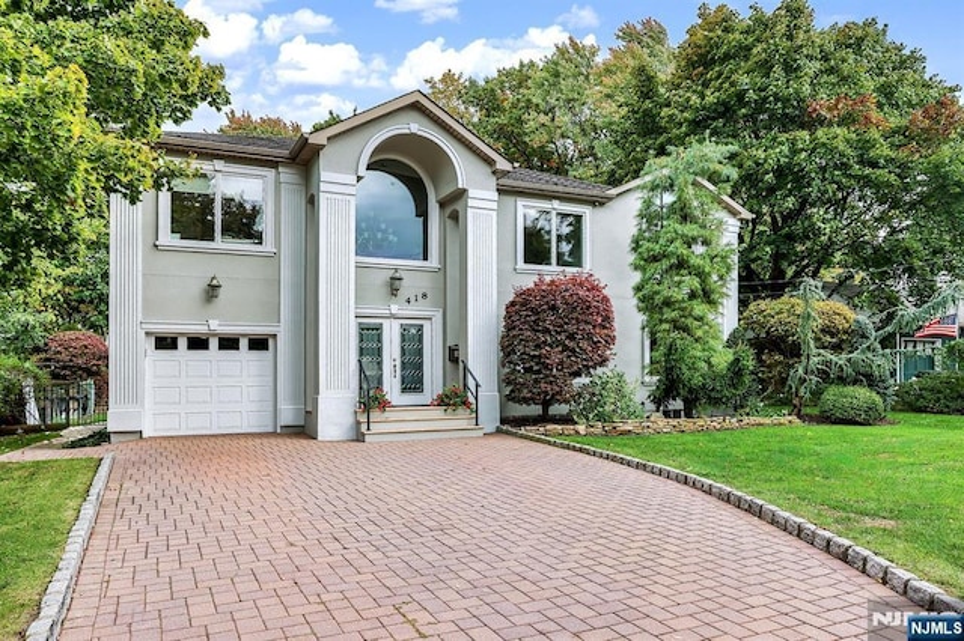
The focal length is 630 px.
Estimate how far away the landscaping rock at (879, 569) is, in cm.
495.3
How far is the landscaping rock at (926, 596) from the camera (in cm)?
441.0
